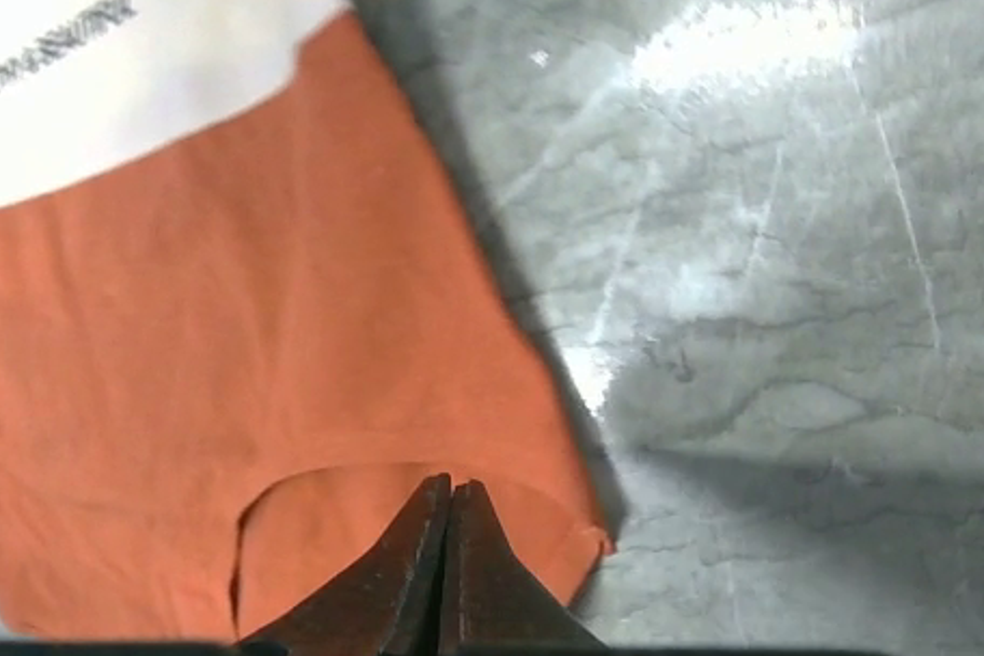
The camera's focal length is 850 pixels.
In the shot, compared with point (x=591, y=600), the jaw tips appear higher.
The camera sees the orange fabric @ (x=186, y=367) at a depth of 236 millimeters.
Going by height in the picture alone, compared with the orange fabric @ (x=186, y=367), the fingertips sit lower.
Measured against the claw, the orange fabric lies left.
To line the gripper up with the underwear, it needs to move 78 millimeters left.
